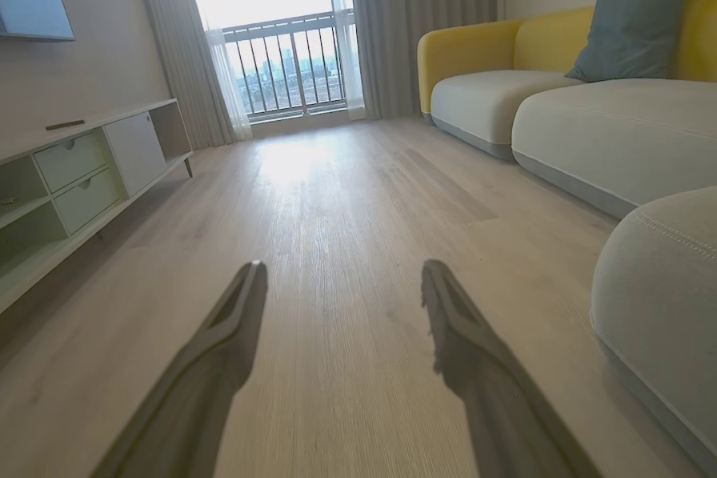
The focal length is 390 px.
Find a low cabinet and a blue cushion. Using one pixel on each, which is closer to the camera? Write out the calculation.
Low cabinet: pixel (7, 188), depth ≈ 117.2 cm
Blue cushion: pixel (634, 25), depth ≈ 150.7 cm
Compare the depths: 117.2 < 150.7
Answer: low cabinet
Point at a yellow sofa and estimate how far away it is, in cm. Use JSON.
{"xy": [470, 48], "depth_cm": 267.7}
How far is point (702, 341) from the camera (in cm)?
45.1
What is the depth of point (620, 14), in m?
1.574
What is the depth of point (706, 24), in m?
1.317
